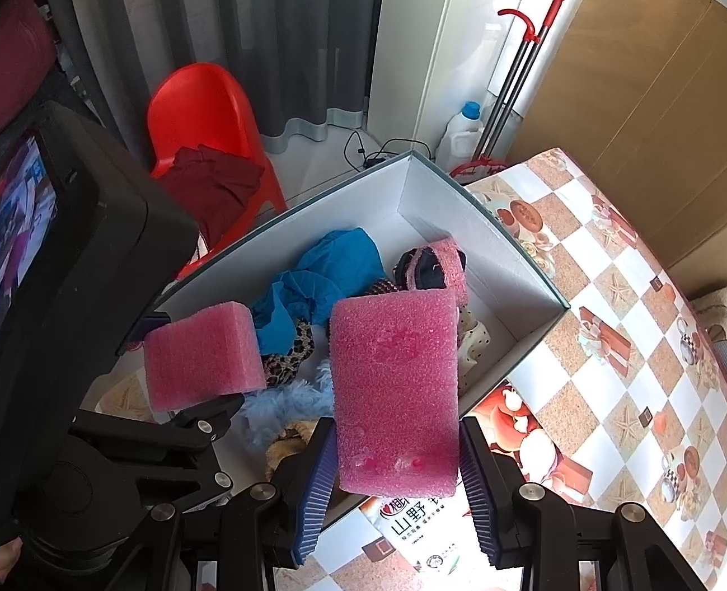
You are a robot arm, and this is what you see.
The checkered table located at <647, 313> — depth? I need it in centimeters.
35.8 centimeters
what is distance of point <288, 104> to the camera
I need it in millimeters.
1033 millimeters
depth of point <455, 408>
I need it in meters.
0.102 meters
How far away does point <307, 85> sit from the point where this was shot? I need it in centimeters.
98.4 centimeters
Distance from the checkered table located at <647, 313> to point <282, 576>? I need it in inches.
21.2 inches
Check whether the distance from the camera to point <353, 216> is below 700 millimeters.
yes
